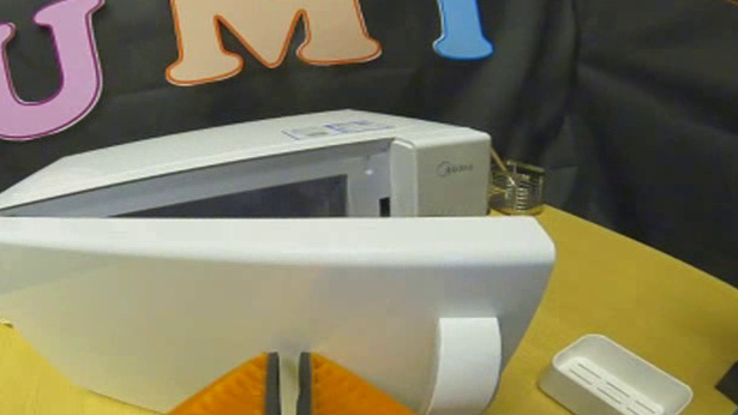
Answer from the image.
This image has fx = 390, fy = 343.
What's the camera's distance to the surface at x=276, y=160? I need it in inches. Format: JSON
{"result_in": 10.0}
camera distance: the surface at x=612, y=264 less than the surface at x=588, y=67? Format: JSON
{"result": true}
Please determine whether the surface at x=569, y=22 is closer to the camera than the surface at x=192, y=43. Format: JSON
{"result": false}
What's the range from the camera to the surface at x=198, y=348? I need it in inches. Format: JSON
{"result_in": 6.4}
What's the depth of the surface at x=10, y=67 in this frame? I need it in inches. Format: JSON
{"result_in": 14.3}
